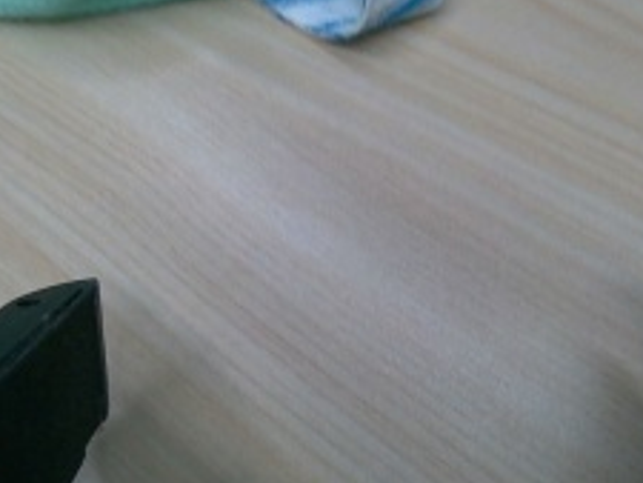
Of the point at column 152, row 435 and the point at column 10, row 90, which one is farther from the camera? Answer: The point at column 10, row 90.
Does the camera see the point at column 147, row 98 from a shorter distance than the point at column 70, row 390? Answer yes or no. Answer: No.
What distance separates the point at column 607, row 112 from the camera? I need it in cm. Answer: About 13.0 cm.
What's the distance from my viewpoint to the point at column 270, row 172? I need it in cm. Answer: About 12.3 cm.
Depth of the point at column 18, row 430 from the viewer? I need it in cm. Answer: About 6.0 cm.
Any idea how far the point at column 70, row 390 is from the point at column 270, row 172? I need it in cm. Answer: About 6.3 cm.
